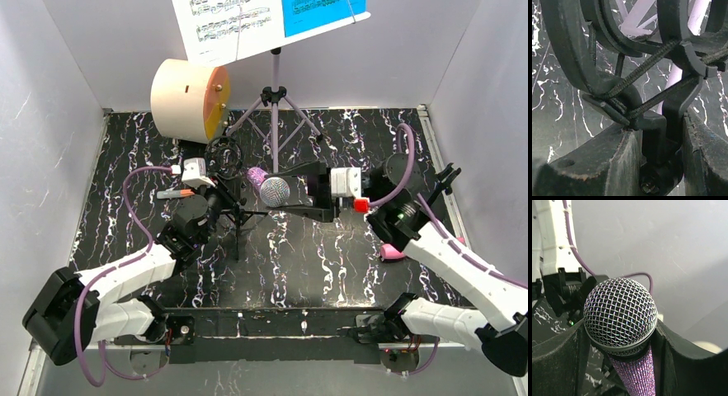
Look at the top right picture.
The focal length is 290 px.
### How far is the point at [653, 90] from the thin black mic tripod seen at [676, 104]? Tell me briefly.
My estimate is 11.8 inches.

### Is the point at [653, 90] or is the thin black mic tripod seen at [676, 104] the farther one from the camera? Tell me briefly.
Farther: the point at [653, 90]

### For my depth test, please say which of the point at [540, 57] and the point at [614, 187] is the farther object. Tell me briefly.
Farther: the point at [540, 57]

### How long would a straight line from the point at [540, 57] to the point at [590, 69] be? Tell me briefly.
Around 11.7 inches.

